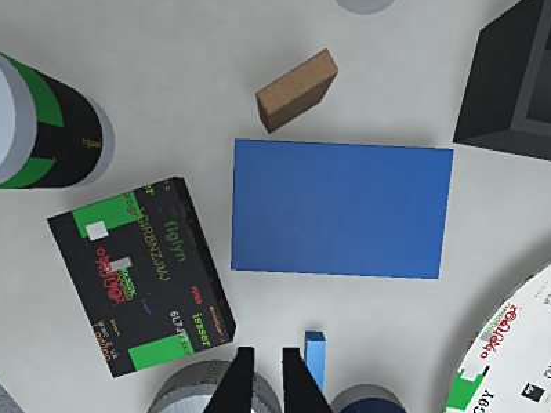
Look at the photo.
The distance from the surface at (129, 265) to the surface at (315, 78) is 5 inches.
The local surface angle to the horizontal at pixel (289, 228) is 0°.
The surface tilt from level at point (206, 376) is 90°.
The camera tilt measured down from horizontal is 86°.
